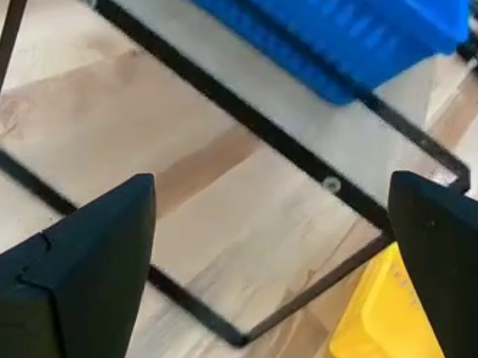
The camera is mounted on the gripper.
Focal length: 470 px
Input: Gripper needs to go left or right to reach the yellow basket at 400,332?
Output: Right
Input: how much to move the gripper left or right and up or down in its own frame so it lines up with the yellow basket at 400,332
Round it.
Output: 12 centimetres to the right, 21 centimetres down
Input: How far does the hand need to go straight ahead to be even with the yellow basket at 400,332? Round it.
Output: 17 centimetres
